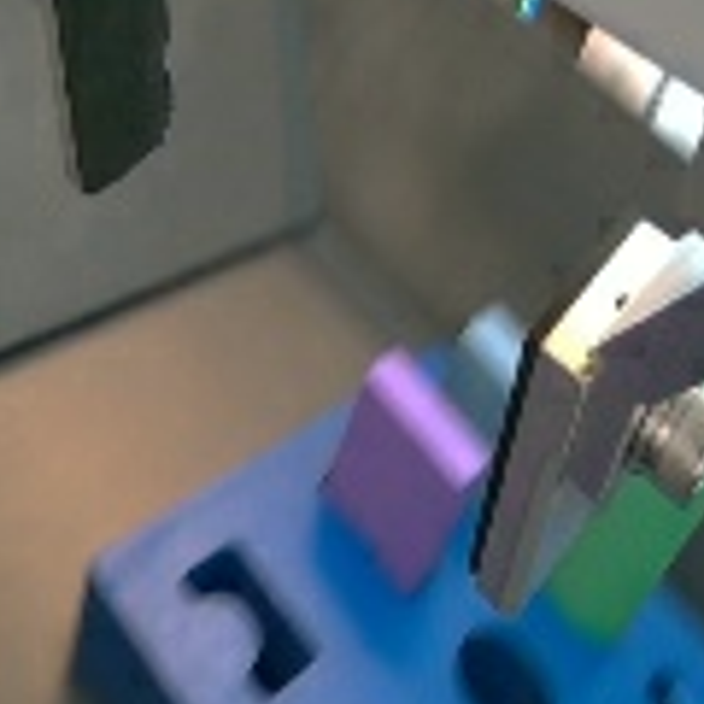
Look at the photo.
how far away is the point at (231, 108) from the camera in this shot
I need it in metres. That's 0.568 m.
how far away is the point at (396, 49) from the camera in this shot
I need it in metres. That's 0.587 m.
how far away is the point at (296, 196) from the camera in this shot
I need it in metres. That's 0.604 m.
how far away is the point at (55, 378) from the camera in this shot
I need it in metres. That's 0.447 m.
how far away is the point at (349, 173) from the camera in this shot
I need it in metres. That's 0.609 m.
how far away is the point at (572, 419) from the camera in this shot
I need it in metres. That's 0.118 m.
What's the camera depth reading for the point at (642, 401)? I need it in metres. About 0.114 m from the camera.
